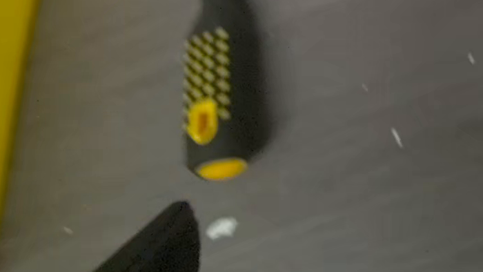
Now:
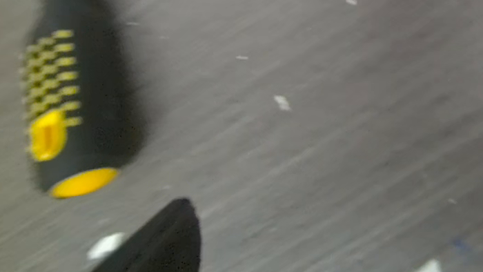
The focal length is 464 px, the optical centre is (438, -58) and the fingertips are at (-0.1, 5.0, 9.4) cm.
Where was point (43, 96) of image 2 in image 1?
[202, 85]
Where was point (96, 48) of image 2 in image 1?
[243, 51]
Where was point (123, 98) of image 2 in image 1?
[257, 99]
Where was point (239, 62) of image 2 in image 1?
[362, 90]
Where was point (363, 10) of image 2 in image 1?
[482, 69]
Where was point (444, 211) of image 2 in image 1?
out of view
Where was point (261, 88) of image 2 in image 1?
[379, 119]
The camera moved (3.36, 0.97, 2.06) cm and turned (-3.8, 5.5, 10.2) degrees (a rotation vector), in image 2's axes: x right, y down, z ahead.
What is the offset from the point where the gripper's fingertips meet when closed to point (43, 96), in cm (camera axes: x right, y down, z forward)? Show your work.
Match in image 1: (202, 85)
Lens distortion: small
Corrected for the turn = (202, 85) rotated by (3.8, -5.5, -10.2) degrees = (177, 103)
Disparity in x = 177 - 43 = 134 px
Pixels from centre = 177 - 438 = -261 px
Depth = (focal length · move right - pixels from centre · move ahead) / disparity = (464 · 3.36 - (-261) · 2.06) / 134 = (1559.04 - (-537.66)) / 134 = 2096.7 / 134 = 15.6 cm
Right of the camera ≈ -13.3 cm
Down from the camera ≈ 4.9 cm
Offset = (right, down, depth) - fingertips = (-13.3, 4.9, 15.6) - (-0.1, 5.0, 9.4) = (-13.2, -0.1, 6.2) cm
Would closing now pinch that exact spot? no
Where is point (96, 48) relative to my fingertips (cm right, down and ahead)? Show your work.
Match in image 1: (243, 51)
Lens distortion: small
Corrected for the turn = (243, 51) rotated by (3.8, -5.5, -10.2) degrees = (213, 61)
Disparity in x = 213 - 96 = 117 px
Pixels from centre = 213 - 438 = -225 px
Depth = (focal length · move right - pixels from centre · move ahead) / disparity = (464 · 3.36 - (-225) · 2.06) / 117 = (1559.04 - (-463.5)) / 117 = 2022.54 / 117 = 17.3 cm
Right of the camera ≈ -12.7 cm
Down from the camera ≈ 3.7 cm
Offset = (right, down, depth) - fingertips = (-12.7, 3.7, 17.3) - (-0.1, 5.0, 9.4) = (-12.6, -1.3, 7.9) cm
Would closing now pinch that exact spot? no
